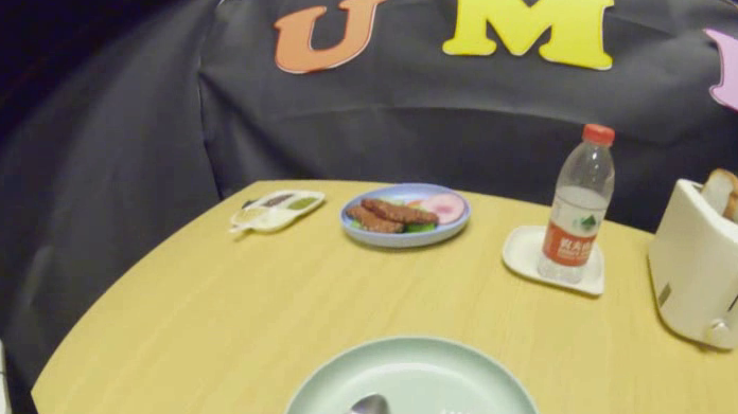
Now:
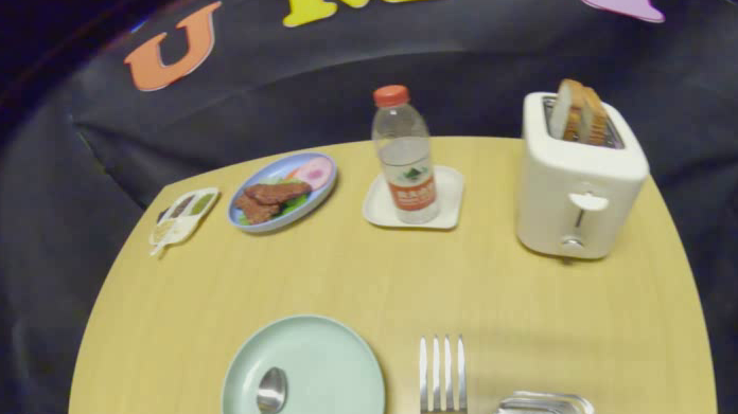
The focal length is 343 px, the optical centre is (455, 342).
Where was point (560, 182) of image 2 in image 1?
[733, 257]
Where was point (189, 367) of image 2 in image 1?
[231, 365]
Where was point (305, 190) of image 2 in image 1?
[434, 219]
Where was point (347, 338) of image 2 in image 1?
[491, 380]
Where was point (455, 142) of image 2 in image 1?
hidden
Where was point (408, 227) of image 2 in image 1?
[549, 283]
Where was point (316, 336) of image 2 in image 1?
[444, 370]
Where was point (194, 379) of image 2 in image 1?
[233, 381]
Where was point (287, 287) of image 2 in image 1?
[404, 309]
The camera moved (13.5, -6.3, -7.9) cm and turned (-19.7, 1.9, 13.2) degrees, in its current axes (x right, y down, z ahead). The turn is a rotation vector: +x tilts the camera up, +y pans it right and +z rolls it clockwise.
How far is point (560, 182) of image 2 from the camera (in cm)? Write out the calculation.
In image 1: (733, 257)
Lens distortion: too large to triangulate
Depth by eye ≈ 27.7 cm
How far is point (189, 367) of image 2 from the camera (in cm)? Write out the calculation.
In image 1: (231, 365)
Lens distortion: too large to triangulate
Depth by eye ≈ 38.0 cm
